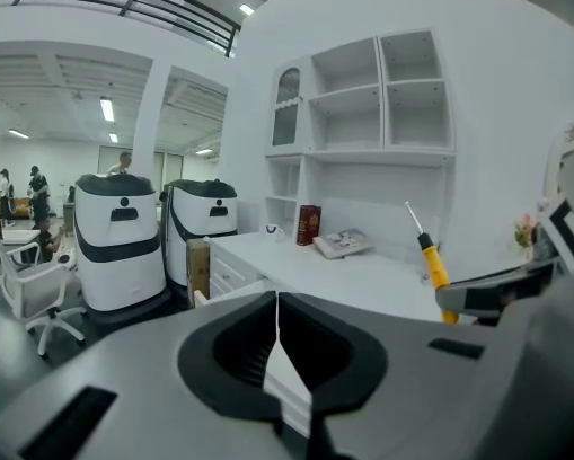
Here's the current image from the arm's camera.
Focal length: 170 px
Check: point column 213, row 139 nearer than 100 centimetres to camera? (yes/no)

no

Estimate the camera's range to point column 168, row 215. I need it in centimetres. Roughly is fine.

approximately 121 centimetres

Of point column 310, row 284 and point column 398, row 173, which has the smaller depth?

point column 310, row 284

How far do you reckon point column 391, row 276 is from point column 310, row 284 (centimetres)? Roughly is fine.

approximately 36 centimetres

In this picture, how far from the camera is point column 238, row 120 (centimetres)? Roughly is fine.

approximately 159 centimetres

